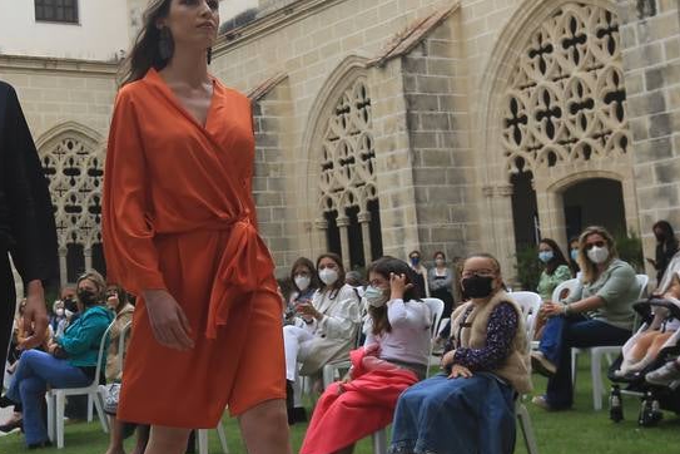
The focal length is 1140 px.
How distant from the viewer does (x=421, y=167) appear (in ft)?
54.7

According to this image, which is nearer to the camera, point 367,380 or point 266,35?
point 367,380

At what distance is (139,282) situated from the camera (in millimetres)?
2872

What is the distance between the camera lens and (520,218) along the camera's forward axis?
19935 millimetres

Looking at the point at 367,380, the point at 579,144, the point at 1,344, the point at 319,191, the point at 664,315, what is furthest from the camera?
the point at 319,191

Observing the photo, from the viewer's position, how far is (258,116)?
796 inches

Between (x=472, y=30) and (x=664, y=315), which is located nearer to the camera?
(x=664, y=315)

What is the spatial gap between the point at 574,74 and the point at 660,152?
2839mm

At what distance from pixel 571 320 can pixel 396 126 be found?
861 cm

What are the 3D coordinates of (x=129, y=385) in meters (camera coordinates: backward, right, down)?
(-2.97, -0.56, 0.42)

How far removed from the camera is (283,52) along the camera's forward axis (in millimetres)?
20538

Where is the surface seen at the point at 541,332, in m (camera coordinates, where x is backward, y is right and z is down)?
(-8.79, 1.48, 0.79)

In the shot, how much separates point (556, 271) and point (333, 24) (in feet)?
29.5

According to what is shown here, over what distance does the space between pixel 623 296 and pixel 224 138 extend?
6.01 m

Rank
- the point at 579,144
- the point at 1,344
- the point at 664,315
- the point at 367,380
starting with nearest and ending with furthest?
1. the point at 1,344
2. the point at 367,380
3. the point at 664,315
4. the point at 579,144

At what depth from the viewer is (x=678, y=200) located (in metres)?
13.0

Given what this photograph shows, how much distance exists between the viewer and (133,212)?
2.95 metres

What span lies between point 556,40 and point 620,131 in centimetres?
170

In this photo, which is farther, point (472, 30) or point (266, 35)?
point (266, 35)

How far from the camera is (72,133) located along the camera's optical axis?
2286 centimetres

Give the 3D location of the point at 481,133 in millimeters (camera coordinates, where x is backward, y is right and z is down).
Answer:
(-17047, 2039, -1377)

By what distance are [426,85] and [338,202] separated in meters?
3.48

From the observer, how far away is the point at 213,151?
3007mm
